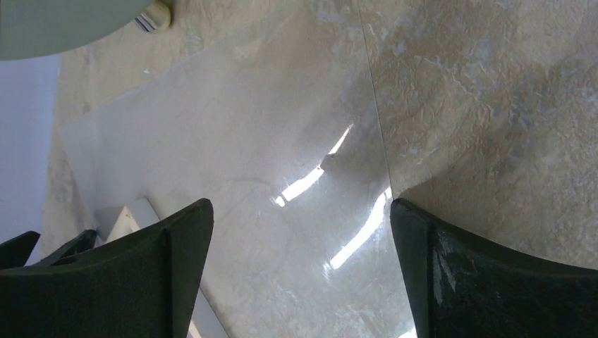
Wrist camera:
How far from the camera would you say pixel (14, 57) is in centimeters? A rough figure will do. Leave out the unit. 15
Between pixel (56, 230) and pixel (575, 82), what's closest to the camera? pixel (575, 82)
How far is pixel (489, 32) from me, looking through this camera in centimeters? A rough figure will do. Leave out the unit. 11
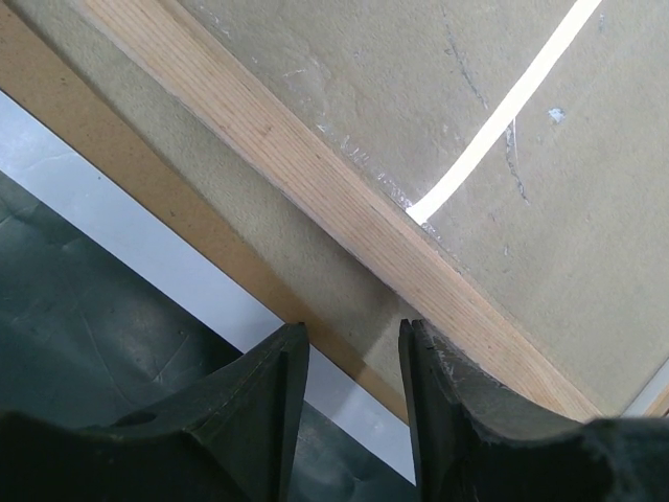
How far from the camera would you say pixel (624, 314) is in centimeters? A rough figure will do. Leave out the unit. 18
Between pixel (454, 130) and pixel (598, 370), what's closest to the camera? pixel (454, 130)
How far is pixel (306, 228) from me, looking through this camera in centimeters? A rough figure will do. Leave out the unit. 15
